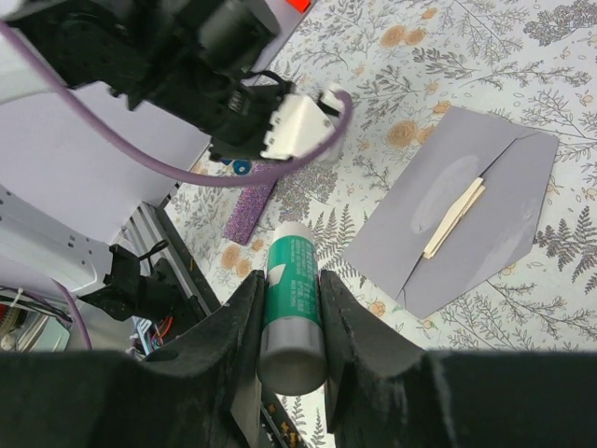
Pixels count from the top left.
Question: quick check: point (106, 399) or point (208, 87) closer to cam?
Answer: Point (106, 399)

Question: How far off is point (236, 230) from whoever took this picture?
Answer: Approximately 584 mm

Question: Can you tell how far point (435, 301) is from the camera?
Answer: Approximately 394 mm

